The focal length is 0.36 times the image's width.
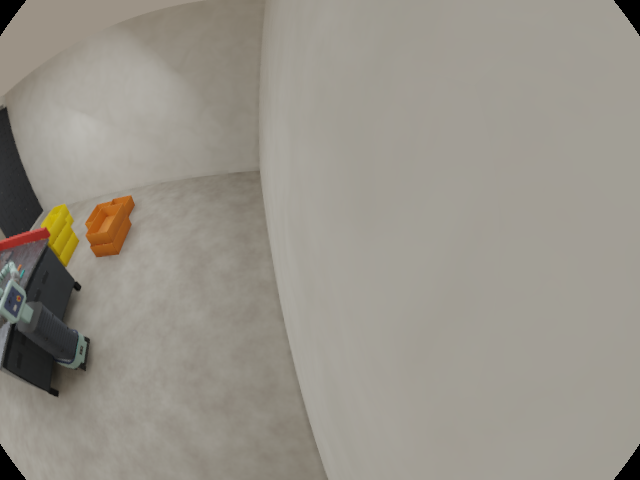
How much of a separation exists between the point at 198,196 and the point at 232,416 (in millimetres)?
3257

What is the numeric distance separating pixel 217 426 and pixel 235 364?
60.4 cm

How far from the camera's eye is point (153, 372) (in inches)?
57.56

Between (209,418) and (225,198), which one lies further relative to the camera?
(225,198)

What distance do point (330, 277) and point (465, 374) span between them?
36.1 centimetres

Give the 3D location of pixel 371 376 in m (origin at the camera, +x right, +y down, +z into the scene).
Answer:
(0.084, 0.223, 0.322)

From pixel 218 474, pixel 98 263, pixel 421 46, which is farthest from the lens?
pixel 98 263

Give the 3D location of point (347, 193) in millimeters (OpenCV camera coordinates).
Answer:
(43, -72, 350)

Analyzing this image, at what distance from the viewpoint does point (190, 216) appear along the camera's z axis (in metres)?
3.038

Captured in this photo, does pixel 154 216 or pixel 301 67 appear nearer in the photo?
pixel 301 67

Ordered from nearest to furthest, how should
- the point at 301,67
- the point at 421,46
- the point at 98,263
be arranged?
1. the point at 421,46
2. the point at 301,67
3. the point at 98,263

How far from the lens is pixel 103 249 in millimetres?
2165

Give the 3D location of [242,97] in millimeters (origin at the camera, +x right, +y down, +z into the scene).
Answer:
(-1284, -2362, 3130)

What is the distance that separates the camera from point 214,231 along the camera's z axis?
2872 mm

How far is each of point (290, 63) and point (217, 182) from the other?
11.781 feet

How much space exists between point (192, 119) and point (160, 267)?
2522 mm

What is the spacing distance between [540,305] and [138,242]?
3.650 meters

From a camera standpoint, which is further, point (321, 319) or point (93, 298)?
point (93, 298)

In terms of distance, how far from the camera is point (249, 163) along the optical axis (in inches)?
158.90

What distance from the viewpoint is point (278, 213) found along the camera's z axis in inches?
55.12

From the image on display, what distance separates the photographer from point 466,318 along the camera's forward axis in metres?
0.146

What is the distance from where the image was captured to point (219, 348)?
179.6 centimetres

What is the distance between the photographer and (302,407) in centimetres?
152.4
